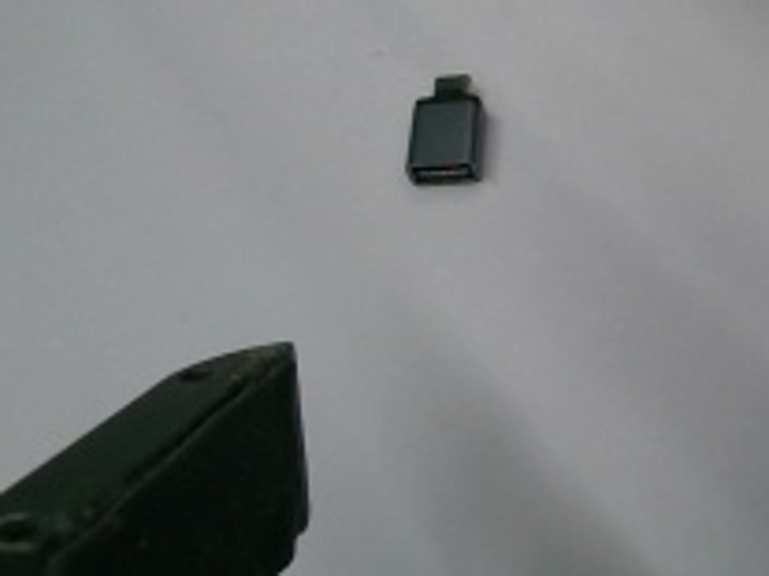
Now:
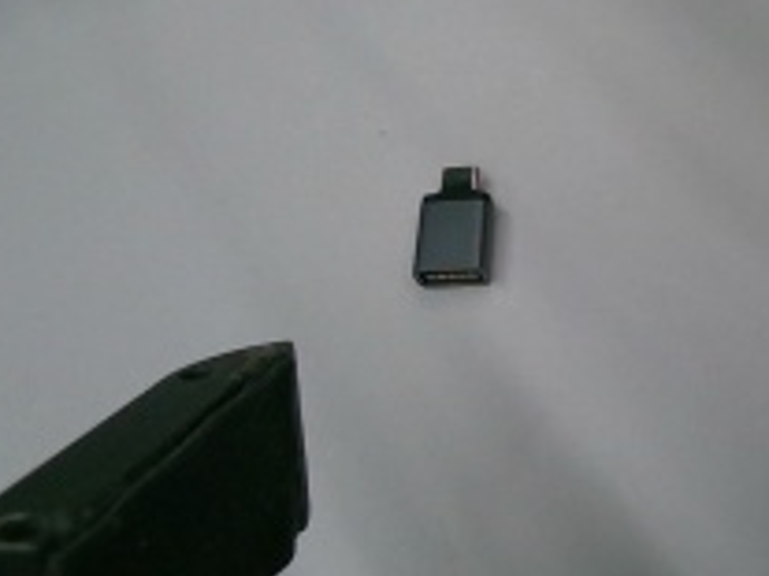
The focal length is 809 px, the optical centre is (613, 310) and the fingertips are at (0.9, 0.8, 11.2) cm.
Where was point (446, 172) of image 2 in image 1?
[438, 81]
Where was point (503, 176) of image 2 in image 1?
[494, 85]
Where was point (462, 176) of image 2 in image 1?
[454, 84]
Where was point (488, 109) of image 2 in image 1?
[481, 28]
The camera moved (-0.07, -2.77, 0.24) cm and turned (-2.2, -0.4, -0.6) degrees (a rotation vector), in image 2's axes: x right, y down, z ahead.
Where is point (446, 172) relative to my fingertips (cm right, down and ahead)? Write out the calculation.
Match in image 1: (438, 81)
Lens distortion: small
Without the rotation = (438, 81) rotated by (2.2, 0.4, 0.6) degrees = (444, 46)
Parallax in y = 46 − 172 = -126 px
Pixels from centre = 46 − 310 = -264 px
Depth = (focal length × move down − pixels from centre × move ahead) / parallax = (809 × (-2.77) − (-264) × 0.24) / (-126) = (-2240.93 − (-63.36)) / (-126) = -2177.57 / (-126) = 17.3 cm
Right of the camera = (x − centre x) × depth / focal length = (446 − 613) × 17.3 / 809 = -3.6 cm
Down from the camera = (y − centre y) × depth / focal length = (172 − 310) × 17.3 / 809 = -3.0 cm
From the fingertips = (right, down, depth) − fingertips = (-3.6, -3.0, 17.3) − (0.9, 0.8, 11.2) = (-4.5, -3.8, 6.1) cm
Between the fingers? no
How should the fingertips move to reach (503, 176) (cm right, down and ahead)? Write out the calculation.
Match in image 1: (494, 85)
Lens distortion: small
Without the rotation = (494, 85) rotated by (2.2, 0.4, 0.6) degrees = (501, 50)
Parallax in y = 50 − 176 = -126 px
Pixels from centre = 50 − 310 = -260 px
Depth = (focal length × move down − pixels from centre × move ahead) / parallax = (809 × (-2.77) − (-260) × 0.24) / (-126) = (-2240.93 − (-62.4)) / (-126) = -2178.53 / (-126) = 17.3 cm
Right of the camera = (x − centre x) × depth / focal length = (503 − 613) × 17.3 / 809 = -2.4 cm
Down from the camera = (y − centre y) × depth / focal length = (176 − 310) × 17.3 / 809 = -2.9 cm
From the fingertips = (right, down, depth) − fingertips = (-2.4, -2.9, 17.3) − (0.9, 0.8, 11.2) = (-3.3, -3.7, 6.1) cm
Between the fingers? no
